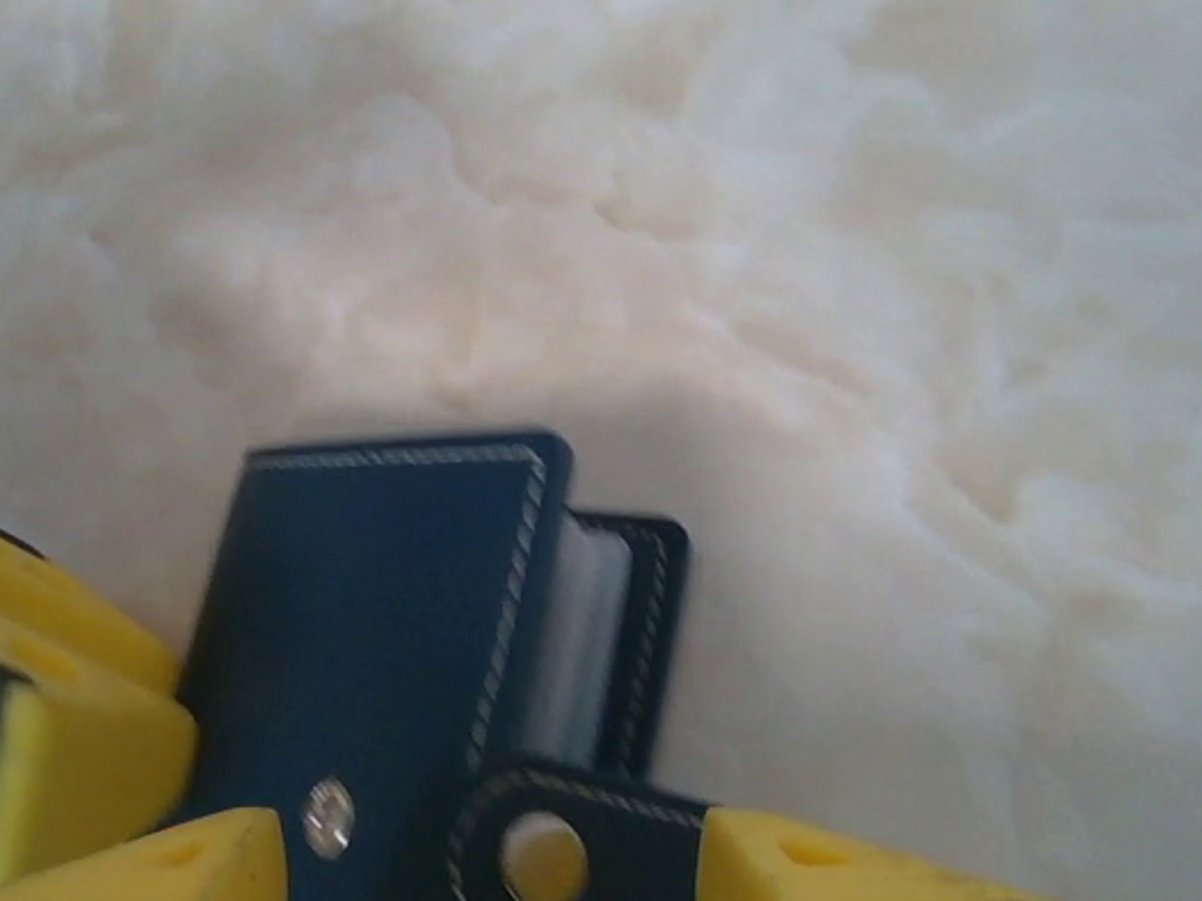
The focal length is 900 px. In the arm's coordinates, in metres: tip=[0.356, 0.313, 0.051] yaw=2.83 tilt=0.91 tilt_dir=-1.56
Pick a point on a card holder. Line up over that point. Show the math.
Card holder: at (362, 680)
Where the gripper would land: (502, 853)
Error right in the picture ≈ -0.023 m
Error up in the picture ≈ 0.022 m
Picture right, in the arm's axes = (cos(yaw), sin(yaw)) = (cos(2.83), sin(2.83)) = (-0.952, 0.307)
Picture up, in the arm's axes = (-sin(yaw), cos(yaw)) = (-0.307, -0.952)
Move = error right × picture right + error up × picture up = -0.023 × (-0.952, 0.307) + 0.022 × (-0.307, -0.952) = (0.015, -0.028) m
New position = tip + move = (0.356, 0.313) + (0.015, -0.028) = (0.371, 0.285) m
Length of the move = √(0.015² + (-0.028)²) = 0.032 m
Lined up to begin with (within 0.02 m)? 0.032 ≥ 0.02, so no
